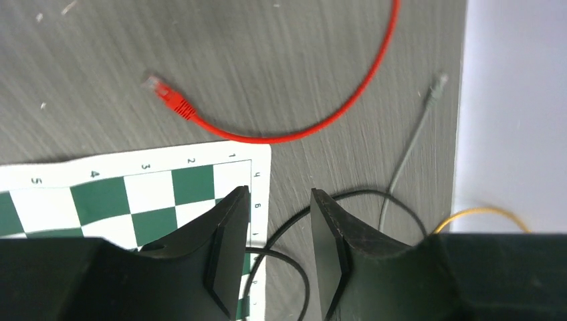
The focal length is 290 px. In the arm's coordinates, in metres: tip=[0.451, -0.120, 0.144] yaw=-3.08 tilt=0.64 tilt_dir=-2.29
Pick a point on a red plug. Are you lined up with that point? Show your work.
Red plug: pixel (175, 103)
Going straight down, the gripper lands at: (213, 130)
Error right in the image ≈ -0.027 m
Error up in the image ≈ 0.027 m
Image right, in the arm's axes = (cos(yaw), sin(yaw)) = (cos(-3.08), sin(-3.08)) = (-0.998, -0.062)
Image up, in the arm's axes = (-sin(yaw), cos(yaw)) = (0.062, -0.998)
Move = error right * image right + error up * image up = -0.027 * (-0.998, -0.062) + 0.027 * (0.062, -0.998) = (0.029, -0.025) m
New position = tip + move = (0.451, -0.120) + (0.029, -0.025) = (0.480, -0.145) m
Distance to move = sqrt(0.029^2 + (-0.025)^2) = 0.038 m
Lined up (within 0.02 m)? 0.038 >= 0.02, so no
